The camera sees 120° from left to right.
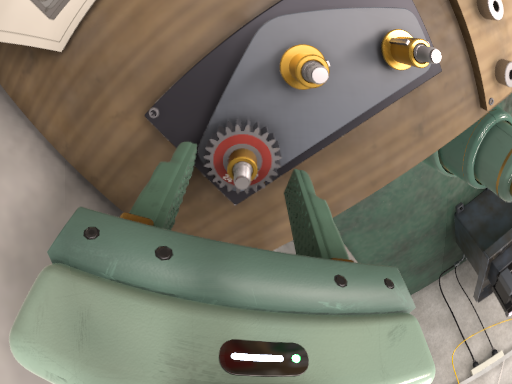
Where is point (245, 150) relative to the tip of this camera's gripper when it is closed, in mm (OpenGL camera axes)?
(2, 12, -2)

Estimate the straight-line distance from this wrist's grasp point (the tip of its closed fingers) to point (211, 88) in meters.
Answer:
0.067

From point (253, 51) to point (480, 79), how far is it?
231 mm

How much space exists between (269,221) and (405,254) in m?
1.908

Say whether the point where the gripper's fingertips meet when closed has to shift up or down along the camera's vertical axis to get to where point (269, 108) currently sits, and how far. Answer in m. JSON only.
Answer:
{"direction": "up", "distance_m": 0.043}

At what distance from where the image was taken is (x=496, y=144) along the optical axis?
0.375 meters

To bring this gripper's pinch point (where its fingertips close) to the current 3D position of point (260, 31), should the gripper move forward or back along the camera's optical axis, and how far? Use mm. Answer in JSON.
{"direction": "back", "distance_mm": 22}

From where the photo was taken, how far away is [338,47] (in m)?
0.135

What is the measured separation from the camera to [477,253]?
1204 mm

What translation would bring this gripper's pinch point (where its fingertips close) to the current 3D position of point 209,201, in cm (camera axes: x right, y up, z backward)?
(-3.8, -2.4, -9.0)

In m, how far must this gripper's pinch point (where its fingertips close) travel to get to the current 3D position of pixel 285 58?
0.075

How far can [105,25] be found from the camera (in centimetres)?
13.9

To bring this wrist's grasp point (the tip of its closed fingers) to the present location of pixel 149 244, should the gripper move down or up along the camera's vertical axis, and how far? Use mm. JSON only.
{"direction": "down", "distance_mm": 28}

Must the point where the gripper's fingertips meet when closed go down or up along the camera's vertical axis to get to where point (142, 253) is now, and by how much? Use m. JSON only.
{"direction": "down", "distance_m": 0.029}

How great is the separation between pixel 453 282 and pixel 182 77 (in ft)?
9.510

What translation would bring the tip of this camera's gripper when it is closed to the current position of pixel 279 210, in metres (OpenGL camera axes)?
(0.033, -0.033, -0.098)

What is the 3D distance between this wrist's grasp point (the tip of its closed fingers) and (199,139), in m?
0.057

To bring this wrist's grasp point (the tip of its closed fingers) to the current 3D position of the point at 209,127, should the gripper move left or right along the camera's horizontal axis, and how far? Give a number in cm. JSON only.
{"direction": "left", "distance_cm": 2.5}

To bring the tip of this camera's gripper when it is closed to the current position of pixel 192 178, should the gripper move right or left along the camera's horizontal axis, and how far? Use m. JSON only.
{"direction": "left", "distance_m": 0.052}

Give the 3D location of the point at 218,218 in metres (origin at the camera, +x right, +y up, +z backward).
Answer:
(-0.040, -0.028, -0.254)
